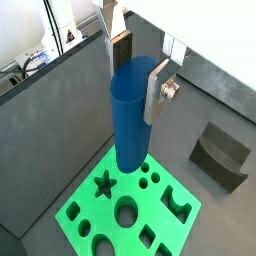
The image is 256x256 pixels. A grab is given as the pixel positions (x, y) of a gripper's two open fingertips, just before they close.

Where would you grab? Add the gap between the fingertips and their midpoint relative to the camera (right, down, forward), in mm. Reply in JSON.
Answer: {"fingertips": [[223, 160], [237, 197]], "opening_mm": 72, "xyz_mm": [257, 90, 381]}

